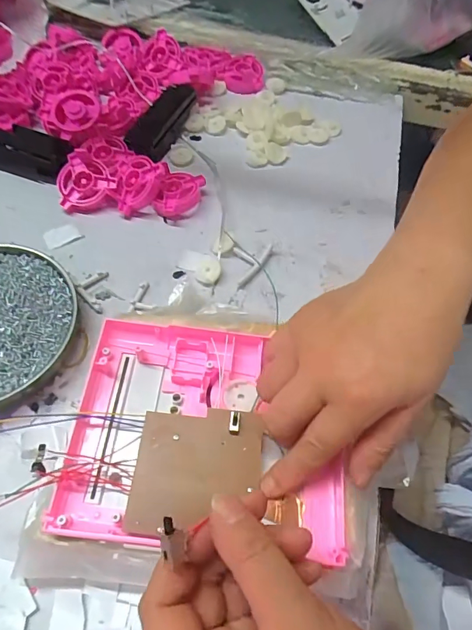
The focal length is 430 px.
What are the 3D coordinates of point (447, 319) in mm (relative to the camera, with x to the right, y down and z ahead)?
(112, 2, 228)

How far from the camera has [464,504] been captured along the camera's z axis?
249 millimetres

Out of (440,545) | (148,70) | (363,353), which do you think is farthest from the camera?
(148,70)

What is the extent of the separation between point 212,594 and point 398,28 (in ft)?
1.96

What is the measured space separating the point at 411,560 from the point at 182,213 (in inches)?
13.53

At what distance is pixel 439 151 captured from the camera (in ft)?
1.04

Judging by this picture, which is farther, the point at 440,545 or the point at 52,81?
the point at 52,81

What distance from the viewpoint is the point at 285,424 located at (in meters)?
0.24

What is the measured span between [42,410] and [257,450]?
15.8 cm

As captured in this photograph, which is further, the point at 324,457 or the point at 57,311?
the point at 57,311

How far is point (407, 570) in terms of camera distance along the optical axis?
1.087ft

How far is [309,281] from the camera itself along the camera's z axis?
0.38 metres

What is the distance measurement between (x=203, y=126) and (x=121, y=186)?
130 millimetres

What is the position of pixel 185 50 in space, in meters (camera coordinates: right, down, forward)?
(-0.062, -0.325, 0.532)

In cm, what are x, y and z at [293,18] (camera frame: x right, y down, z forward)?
(7.9, -40.5, 59.1)

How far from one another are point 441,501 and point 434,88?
468 mm

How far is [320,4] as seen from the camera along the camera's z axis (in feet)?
1.89

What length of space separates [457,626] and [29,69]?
25.16 inches

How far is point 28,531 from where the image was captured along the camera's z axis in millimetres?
244

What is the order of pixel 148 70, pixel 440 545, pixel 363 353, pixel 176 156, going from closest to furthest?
pixel 363 353 → pixel 440 545 → pixel 176 156 → pixel 148 70

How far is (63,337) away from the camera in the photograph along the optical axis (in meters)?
0.32

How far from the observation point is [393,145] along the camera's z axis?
47.4 cm

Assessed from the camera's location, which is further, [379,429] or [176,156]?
[176,156]
